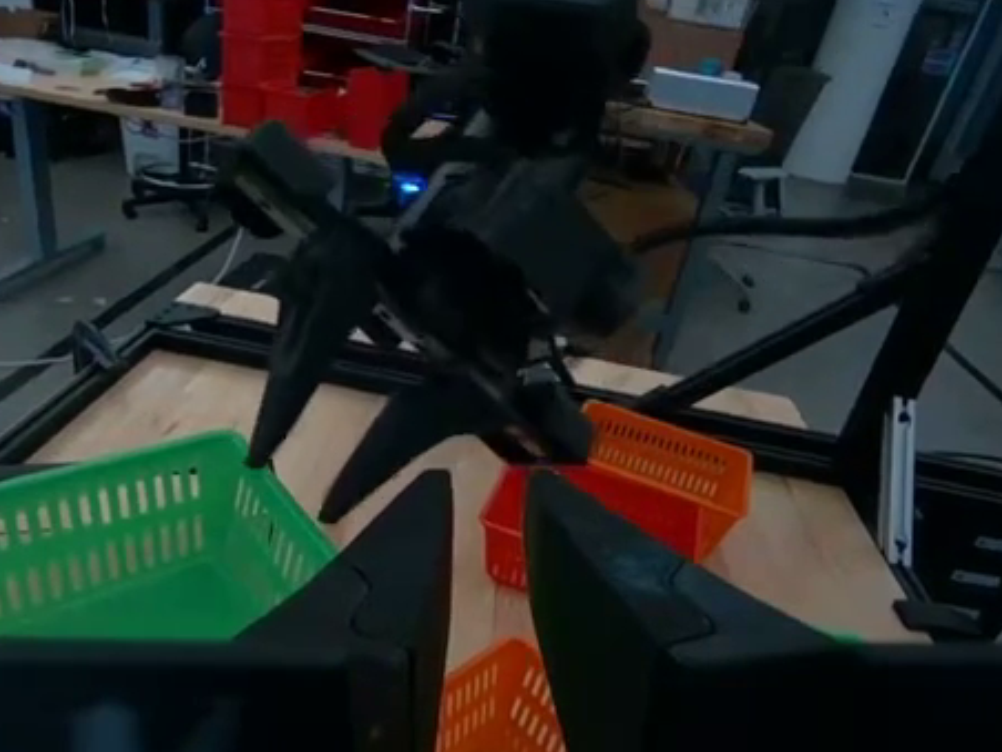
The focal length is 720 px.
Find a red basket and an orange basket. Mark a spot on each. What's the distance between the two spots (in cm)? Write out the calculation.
Red basket: pixel (375, 96), depth ≈ 216.1 cm
Orange basket: pixel (499, 730), depth ≈ 42.1 cm
Offset in the image plane ≈ 109.2 cm
Depth offset = 216.1 − 42.1 = 174.0 cm
Total distance = √(offset in the image plane² + depth offset²) = √(109.2² + 174.0²) = 205.4 cm
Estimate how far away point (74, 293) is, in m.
2.784
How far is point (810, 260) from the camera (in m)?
4.244
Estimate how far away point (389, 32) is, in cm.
343.3
